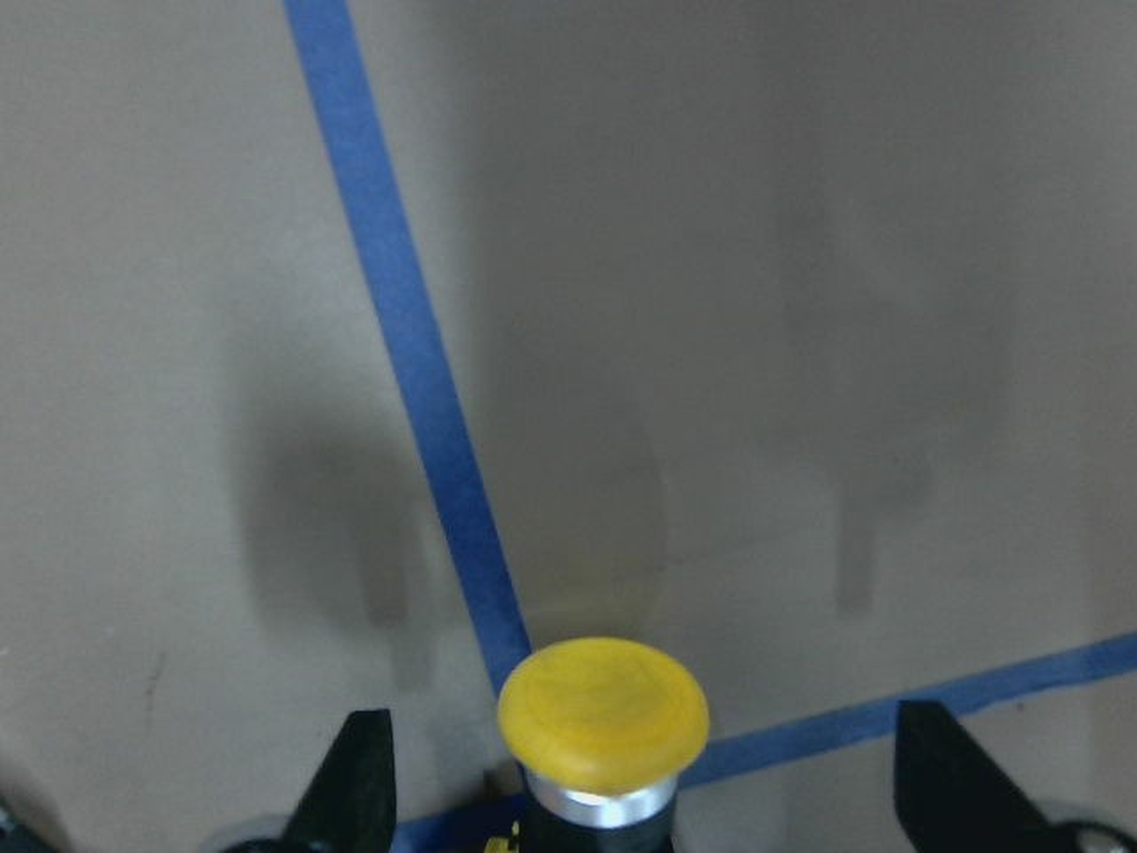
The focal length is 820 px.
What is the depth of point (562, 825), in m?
0.148
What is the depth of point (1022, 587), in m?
0.178
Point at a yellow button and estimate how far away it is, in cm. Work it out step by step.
Position in the image: (601, 715)
Opposite edges: (498, 717), (707, 717)
Apparent size = 707 − 498 = 209 px
Real size ≈ 3.8 cm
Distance = focal length × real size / apparent size = 820 × 3.8 / 209 = 14.9 cm
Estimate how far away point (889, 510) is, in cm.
17.1
